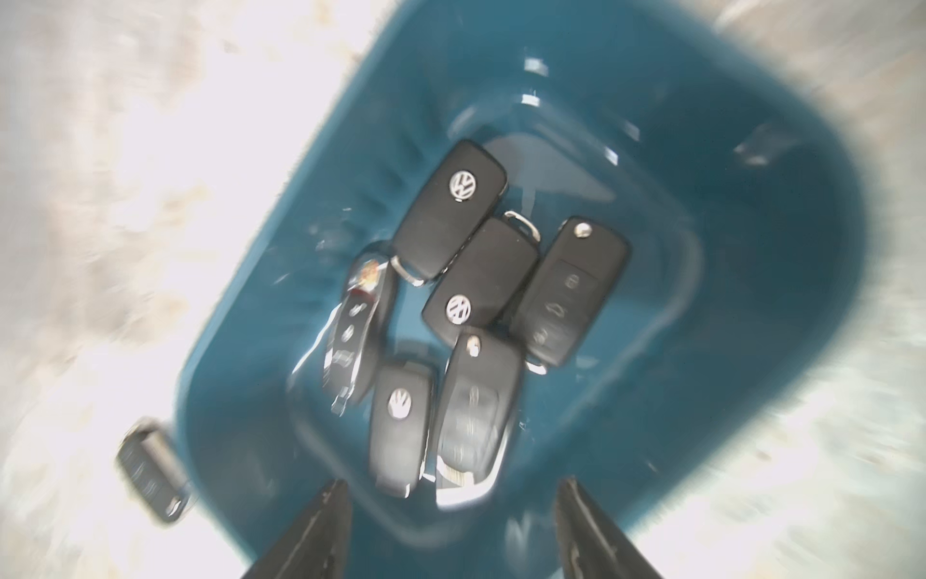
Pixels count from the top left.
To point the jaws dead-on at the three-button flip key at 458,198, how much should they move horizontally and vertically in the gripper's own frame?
Right 0.002 meters and up 0.059 meters

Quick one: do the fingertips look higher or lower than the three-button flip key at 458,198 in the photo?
Lower

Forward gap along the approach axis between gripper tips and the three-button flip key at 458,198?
0.102 meters

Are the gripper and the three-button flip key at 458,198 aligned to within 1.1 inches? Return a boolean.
False

